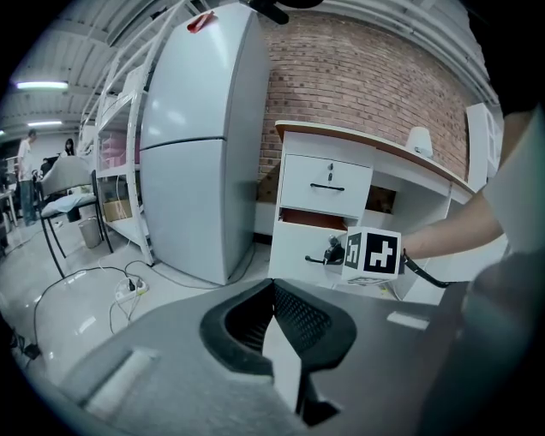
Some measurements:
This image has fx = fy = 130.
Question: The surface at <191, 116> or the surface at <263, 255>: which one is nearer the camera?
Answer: the surface at <191, 116>

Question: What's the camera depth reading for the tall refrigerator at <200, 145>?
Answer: approx. 388 millimetres

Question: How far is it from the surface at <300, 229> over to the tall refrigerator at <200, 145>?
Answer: approx. 437 millimetres

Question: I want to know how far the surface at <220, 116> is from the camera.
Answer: approx. 354 millimetres

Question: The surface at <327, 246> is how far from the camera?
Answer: approx. 326 millimetres

